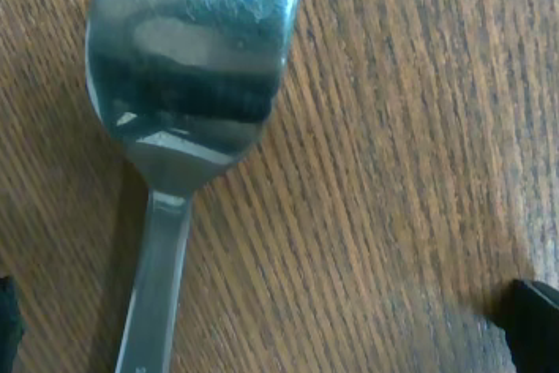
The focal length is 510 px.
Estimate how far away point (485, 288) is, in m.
0.10
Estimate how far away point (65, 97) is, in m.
0.09
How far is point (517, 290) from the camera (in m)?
0.09
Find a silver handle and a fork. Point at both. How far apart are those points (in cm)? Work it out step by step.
Silver handle: at (144, 356), depth ≈ 10.5 cm
Fork: at (193, 5), depth ≈ 7.8 cm
Gap across the image ≈ 6.7 cm
Depth gap = 10.5 - 7.8 = 2.7 cm
Total distance = sqrt(gap across the image^2 + depth gap^2) = sqrt(6.7^2 + 2.7^2) = 7.2 cm
